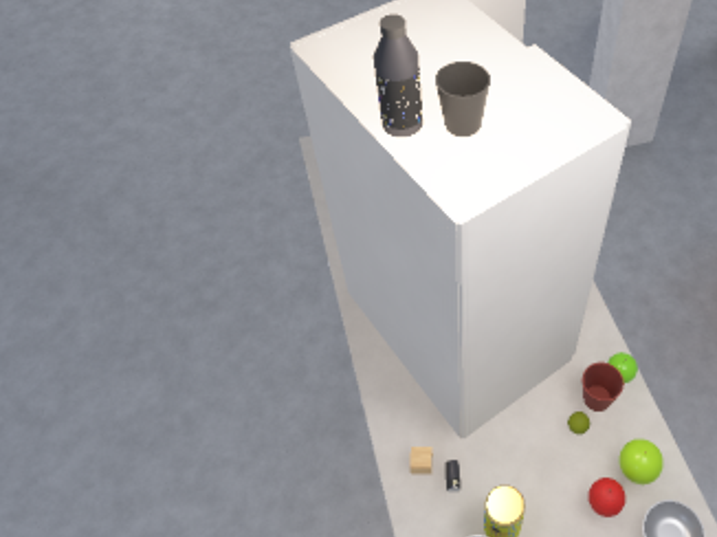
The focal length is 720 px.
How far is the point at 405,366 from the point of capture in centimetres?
147.8

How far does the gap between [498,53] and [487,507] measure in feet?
2.373

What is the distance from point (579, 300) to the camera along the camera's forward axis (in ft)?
4.052

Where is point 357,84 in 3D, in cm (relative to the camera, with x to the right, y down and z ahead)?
(0.0, -25.7, 100.3)

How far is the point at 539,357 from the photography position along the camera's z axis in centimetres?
131.8

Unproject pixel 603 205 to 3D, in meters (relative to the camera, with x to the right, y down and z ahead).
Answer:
(0.365, -0.093, 1.026)

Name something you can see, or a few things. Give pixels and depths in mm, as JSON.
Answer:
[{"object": "bottle", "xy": [399, 80], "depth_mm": 856}, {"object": "can", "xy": [504, 513], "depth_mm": 1174}]

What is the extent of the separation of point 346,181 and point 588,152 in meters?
0.418

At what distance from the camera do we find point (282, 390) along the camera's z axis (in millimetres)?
2419

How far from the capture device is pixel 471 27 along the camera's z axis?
1.053 m

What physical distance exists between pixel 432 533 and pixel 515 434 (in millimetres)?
235

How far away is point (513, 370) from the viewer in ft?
4.213

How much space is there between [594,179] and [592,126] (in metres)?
0.080

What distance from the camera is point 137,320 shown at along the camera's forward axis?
2647mm

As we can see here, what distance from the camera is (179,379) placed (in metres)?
2.493
